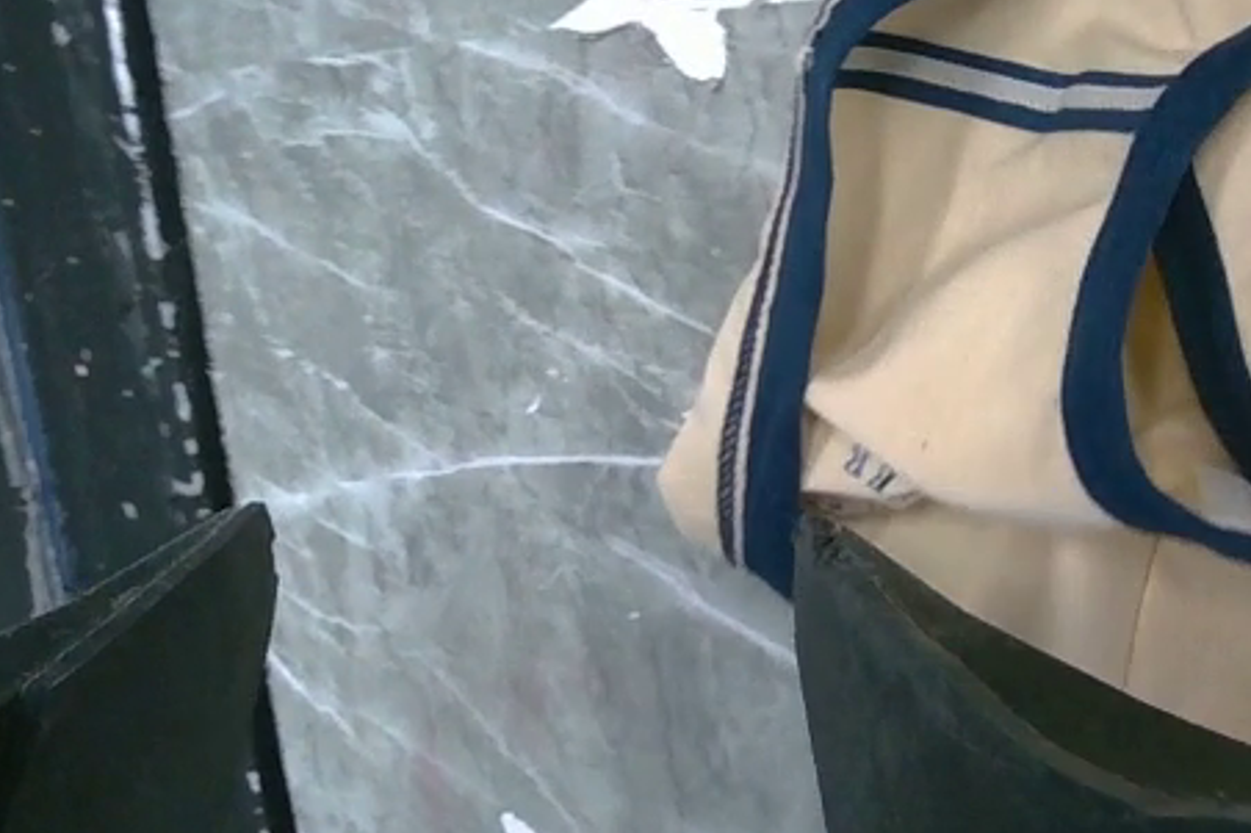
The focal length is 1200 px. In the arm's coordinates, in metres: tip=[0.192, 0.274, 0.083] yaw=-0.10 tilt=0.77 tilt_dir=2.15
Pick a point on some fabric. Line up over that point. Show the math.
Fabric: pixel (1219, 330)
Where the gripper would land: (696, 432)
Offset right in the picture ~ 0.071 m
Offset up in the picture ~ 0.025 m
Picture right, in the arm's axes = (cos(yaw), sin(yaw)) = (cos(-0.10), sin(-0.10)) = (0.995, -0.100)
Picture up, in the arm's axes = (-sin(yaw), cos(yaw)) = (0.100, 0.995)
Move = offset right * picture right + offset up * picture up = 0.071 * (0.995, -0.100) + 0.025 * (0.100, 0.995) = (0.073, 0.018) m
New position = tip + move = (0.192, 0.274) + (0.073, 0.018) = (0.265, 0.292) m
Distance to move = sqrt(0.073**2 + 0.018**2) = 0.075 m
Lined up before the move (within 0.02 m)? 0.075 >= 0.02, so no
